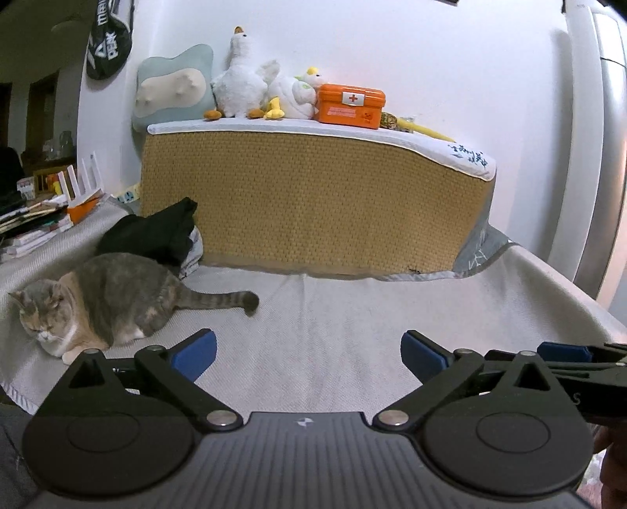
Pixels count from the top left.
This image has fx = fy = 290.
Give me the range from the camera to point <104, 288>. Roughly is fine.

It's roughly 45 cm from the lens.

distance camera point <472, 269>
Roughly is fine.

Its depth is about 85 cm.

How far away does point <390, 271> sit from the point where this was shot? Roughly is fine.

Close to 87 cm.

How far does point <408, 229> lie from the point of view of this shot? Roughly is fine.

Looks like 85 cm.

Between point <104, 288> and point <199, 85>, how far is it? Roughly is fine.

Close to 68 cm.

